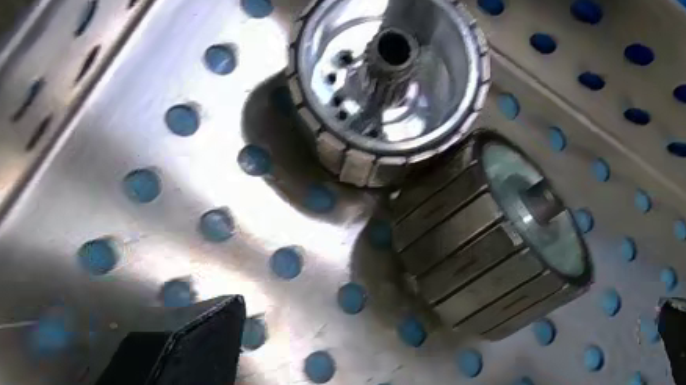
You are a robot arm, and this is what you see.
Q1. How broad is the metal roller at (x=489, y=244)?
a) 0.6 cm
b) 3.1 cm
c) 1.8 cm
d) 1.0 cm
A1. b)

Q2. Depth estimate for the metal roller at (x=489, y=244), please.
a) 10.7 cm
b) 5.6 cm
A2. a)

